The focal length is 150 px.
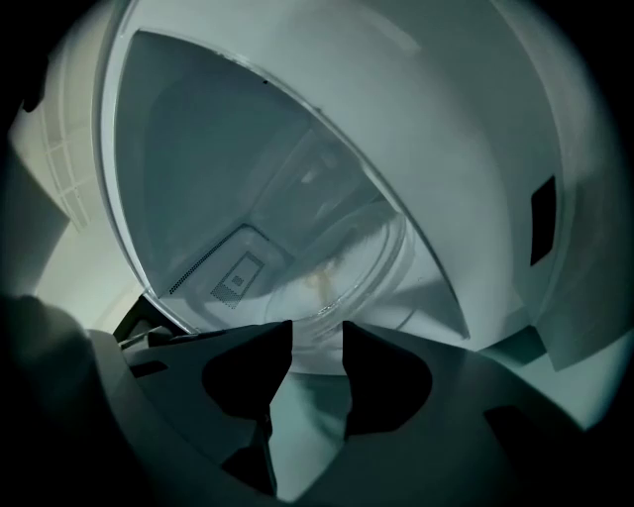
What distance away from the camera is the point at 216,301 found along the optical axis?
0.773 ft

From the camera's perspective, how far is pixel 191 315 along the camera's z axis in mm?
183

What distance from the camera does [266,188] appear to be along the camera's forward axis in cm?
28.9

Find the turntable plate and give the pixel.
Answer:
(342,262)

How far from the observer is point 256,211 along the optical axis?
33.0 cm

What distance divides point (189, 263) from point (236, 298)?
109mm

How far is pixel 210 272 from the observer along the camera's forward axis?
243mm

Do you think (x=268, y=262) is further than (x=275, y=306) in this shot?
Yes

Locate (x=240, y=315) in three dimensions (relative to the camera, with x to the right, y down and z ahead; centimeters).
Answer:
(-14.6, 12.5, 25.4)

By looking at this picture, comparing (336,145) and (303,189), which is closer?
(336,145)

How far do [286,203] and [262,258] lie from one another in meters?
0.15

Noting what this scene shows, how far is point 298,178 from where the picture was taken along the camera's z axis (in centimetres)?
27.1

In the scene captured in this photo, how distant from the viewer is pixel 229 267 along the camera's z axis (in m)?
0.28

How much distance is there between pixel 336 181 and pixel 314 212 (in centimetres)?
8.0

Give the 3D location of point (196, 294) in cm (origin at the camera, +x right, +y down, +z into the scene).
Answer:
(-20.2, 7.5, 20.6)

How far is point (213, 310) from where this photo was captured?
0.728ft

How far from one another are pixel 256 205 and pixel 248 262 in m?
0.13

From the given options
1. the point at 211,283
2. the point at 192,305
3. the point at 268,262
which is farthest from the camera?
the point at 268,262
